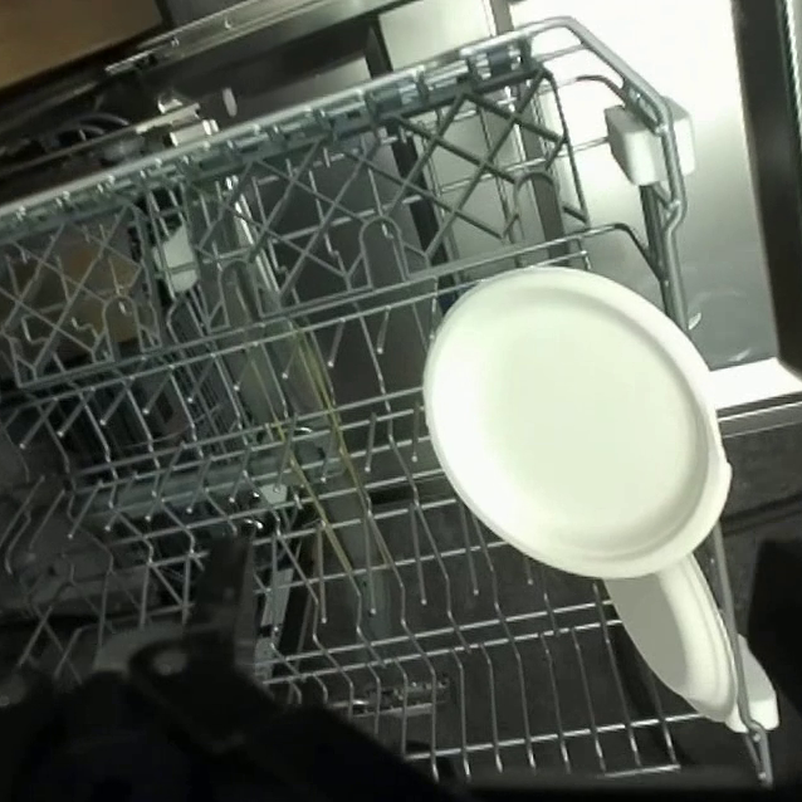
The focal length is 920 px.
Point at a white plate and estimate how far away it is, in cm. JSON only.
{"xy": [567, 400], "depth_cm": 50.2}
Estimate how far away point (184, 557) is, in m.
0.695
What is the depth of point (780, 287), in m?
0.928
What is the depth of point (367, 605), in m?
0.759
